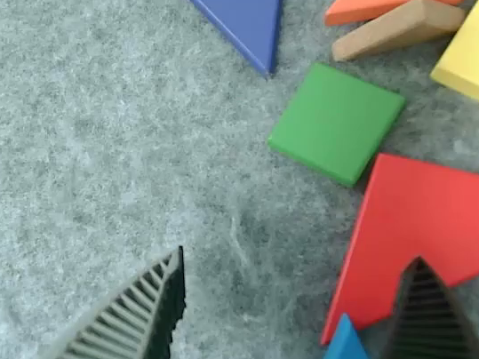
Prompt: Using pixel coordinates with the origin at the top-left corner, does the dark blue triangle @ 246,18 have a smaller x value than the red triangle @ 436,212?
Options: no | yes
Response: yes

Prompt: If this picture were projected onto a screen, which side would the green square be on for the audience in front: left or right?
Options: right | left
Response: right

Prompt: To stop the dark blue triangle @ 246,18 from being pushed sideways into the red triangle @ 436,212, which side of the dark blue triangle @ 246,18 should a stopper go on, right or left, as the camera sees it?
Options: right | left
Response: right

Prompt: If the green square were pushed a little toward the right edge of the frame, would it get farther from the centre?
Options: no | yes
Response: yes

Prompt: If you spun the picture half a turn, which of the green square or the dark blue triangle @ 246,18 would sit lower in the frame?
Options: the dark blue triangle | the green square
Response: the dark blue triangle

